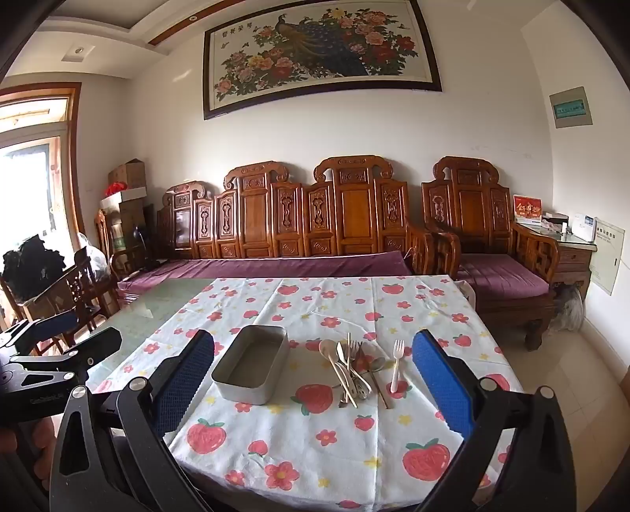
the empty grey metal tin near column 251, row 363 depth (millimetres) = 532
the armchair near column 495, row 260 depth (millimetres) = 1174
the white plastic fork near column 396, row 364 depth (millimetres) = 478
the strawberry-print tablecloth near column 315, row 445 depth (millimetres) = 322
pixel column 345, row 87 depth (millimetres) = 1311
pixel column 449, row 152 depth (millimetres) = 1333
